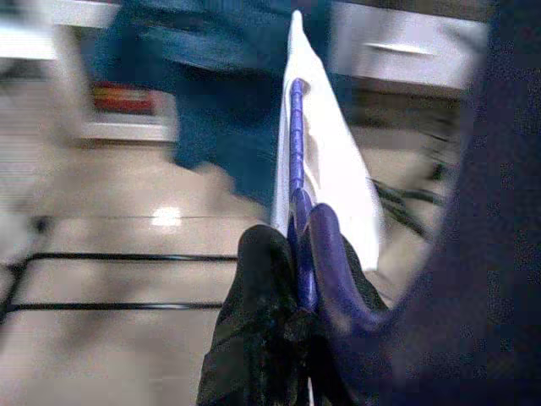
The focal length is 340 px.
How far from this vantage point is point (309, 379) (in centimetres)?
6.4

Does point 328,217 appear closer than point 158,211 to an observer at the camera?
Yes

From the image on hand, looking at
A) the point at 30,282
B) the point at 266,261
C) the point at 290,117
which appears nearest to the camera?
the point at 266,261

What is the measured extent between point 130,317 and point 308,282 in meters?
0.892

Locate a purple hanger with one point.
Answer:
(296, 182)

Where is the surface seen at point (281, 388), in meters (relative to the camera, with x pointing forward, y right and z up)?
(0.057, 0.002, -0.032)

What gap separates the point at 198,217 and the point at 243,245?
39.88 inches

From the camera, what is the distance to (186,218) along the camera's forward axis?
106.0 cm

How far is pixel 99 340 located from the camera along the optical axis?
80.5cm

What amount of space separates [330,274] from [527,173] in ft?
0.121

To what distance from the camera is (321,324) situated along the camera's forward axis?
0.216 ft

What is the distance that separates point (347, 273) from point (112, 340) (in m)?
0.902

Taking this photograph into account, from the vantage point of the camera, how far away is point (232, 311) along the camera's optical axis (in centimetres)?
6.7

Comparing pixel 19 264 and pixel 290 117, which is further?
pixel 19 264

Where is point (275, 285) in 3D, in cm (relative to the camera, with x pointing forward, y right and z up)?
(6.8, 0.1, -1.8)

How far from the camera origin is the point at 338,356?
6.3 centimetres

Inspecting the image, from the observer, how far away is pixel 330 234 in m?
0.074

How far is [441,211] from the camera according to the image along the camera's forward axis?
0.191 feet
